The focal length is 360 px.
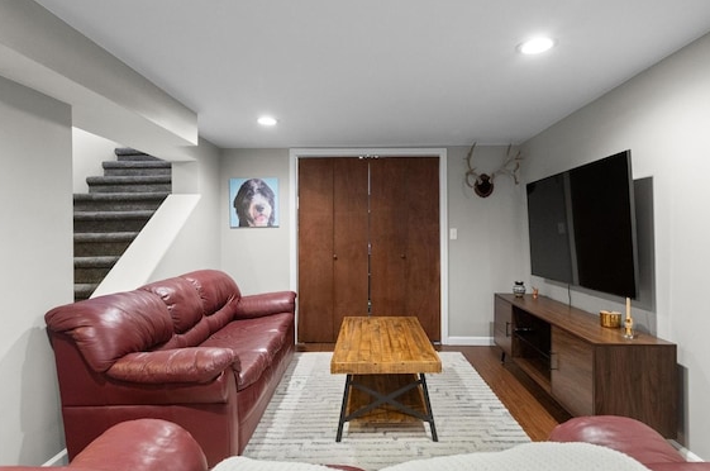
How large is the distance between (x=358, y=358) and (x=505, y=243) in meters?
2.68

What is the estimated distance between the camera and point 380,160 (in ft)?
13.9

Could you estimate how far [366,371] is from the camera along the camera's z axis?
211 cm

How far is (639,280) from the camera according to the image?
89.7 inches

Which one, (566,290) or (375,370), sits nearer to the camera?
(375,370)

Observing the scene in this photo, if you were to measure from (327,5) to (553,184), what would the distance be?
236 cm

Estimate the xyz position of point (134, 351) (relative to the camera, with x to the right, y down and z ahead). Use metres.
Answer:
(-1.22, 0.64, 2.04)

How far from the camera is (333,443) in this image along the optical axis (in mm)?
2191

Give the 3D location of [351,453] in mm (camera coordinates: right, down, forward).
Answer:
(-18, 1269, 2087)

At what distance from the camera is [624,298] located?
7.60 feet

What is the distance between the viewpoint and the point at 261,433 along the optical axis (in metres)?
2.34

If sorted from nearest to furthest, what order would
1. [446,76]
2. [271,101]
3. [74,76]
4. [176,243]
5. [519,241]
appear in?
1. [74,76]
2. [446,76]
3. [271,101]
4. [176,243]
5. [519,241]

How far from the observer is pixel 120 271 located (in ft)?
9.47

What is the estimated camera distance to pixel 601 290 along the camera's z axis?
2.41 metres

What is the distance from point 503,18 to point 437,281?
2.99 m

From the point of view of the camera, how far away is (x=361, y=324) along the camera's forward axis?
10.1ft

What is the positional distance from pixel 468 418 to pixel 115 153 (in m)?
4.80

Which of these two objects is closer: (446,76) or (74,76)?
(74,76)

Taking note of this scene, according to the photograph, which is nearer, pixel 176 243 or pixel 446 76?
pixel 446 76

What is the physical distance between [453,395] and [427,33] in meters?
2.52

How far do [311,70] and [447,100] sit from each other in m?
1.11

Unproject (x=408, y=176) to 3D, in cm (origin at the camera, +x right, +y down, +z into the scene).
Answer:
(64, -70, 425)

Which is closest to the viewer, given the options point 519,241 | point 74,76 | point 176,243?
point 74,76
